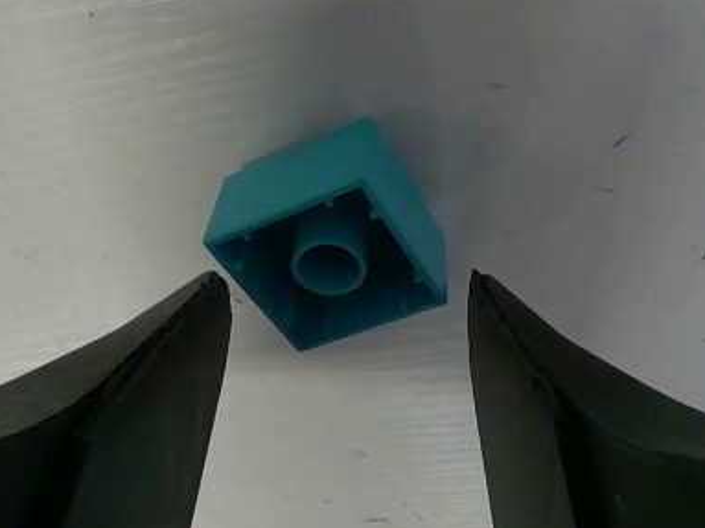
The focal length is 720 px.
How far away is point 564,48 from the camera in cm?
11.9

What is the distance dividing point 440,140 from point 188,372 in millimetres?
61

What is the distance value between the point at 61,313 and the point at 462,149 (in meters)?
0.102

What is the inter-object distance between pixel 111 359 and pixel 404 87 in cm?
6.6

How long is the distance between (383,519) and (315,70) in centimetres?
15.6

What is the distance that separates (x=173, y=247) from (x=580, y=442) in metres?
0.107

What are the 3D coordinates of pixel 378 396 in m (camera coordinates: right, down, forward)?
(0.007, 0.034, 0.188)

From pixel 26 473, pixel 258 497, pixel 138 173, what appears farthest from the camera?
pixel 258 497

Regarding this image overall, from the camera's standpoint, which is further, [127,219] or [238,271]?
[127,219]

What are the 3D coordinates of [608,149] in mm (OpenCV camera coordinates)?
(48, -21, 133)

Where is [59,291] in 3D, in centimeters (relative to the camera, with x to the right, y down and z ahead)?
(-6.7, 0.6, 16.7)

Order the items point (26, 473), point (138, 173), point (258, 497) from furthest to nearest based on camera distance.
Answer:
1. point (258, 497)
2. point (138, 173)
3. point (26, 473)

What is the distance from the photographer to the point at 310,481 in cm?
21.7

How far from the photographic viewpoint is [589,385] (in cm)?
8.9

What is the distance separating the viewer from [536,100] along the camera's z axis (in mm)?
126

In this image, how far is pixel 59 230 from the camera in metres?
0.155

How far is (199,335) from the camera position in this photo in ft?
0.421

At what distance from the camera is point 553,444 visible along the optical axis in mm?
79

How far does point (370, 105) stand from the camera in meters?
0.129

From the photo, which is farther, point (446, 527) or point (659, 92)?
point (446, 527)

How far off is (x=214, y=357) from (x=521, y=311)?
5.9 centimetres

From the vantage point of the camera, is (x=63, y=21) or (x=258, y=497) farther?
(x=258, y=497)

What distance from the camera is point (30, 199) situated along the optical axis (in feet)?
0.489
